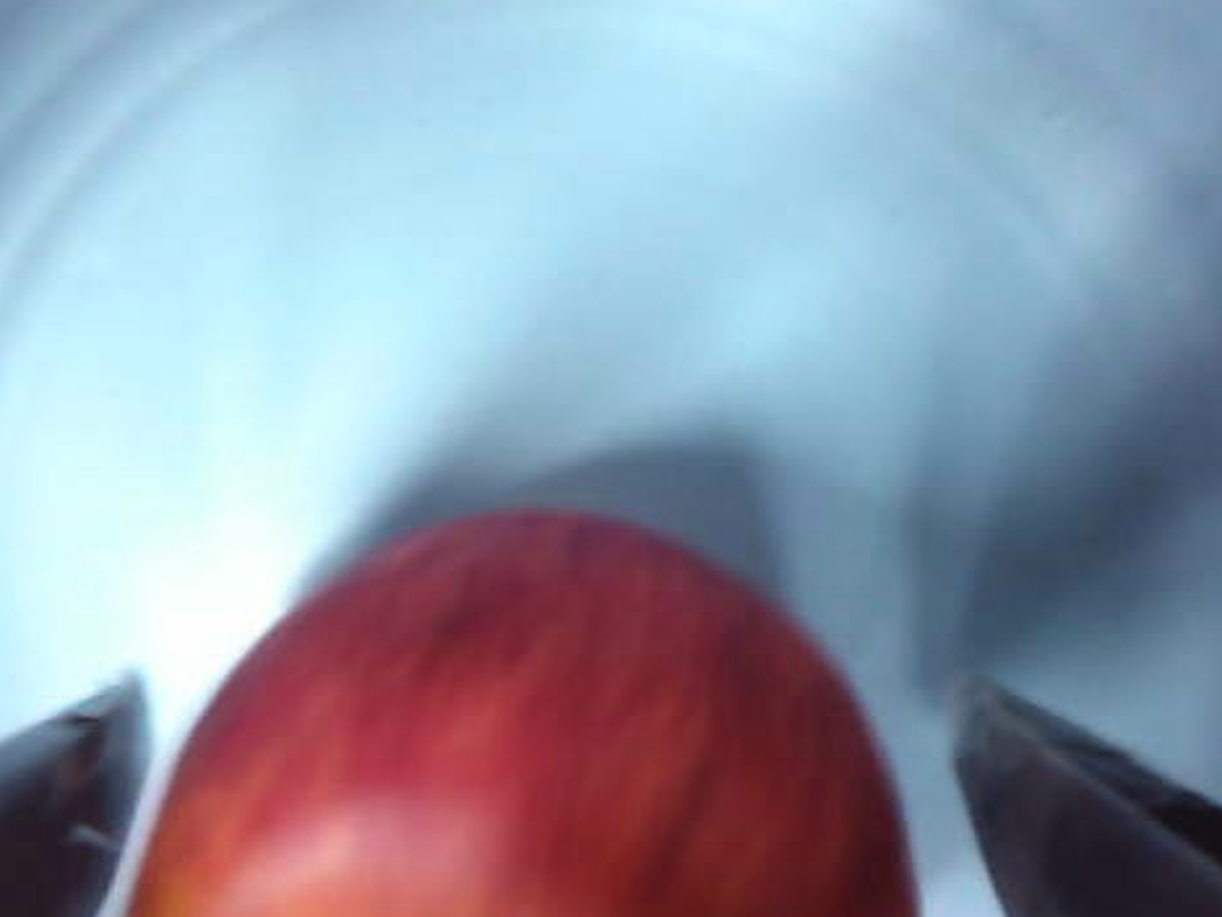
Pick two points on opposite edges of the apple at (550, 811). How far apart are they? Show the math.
Physical size: about 5.9 cm
Opposite edges: (160, 811), (897, 811)
Apparent size = 897 - 160 = 737 px
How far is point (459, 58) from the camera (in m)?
0.140
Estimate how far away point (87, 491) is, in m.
0.152
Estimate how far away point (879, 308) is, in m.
0.136
